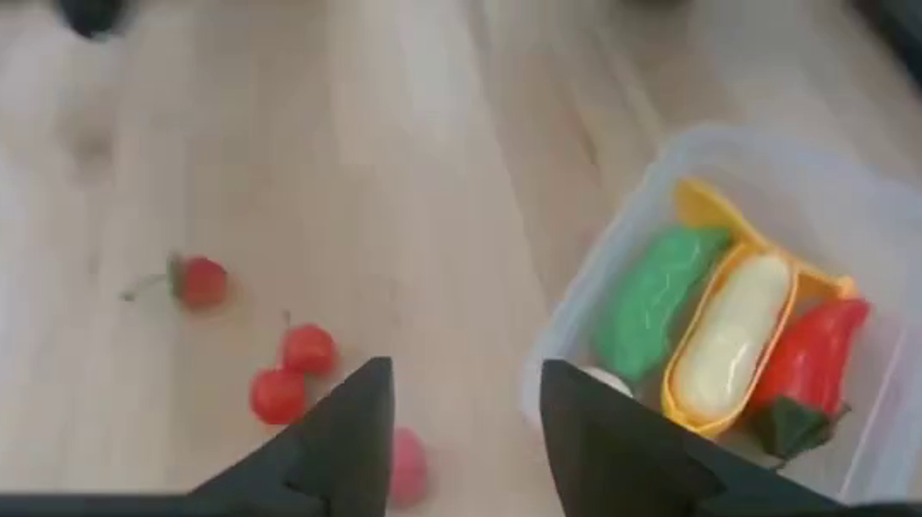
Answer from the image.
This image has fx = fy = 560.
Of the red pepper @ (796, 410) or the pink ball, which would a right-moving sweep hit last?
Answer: the red pepper
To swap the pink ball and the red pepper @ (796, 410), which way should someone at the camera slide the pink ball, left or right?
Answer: right
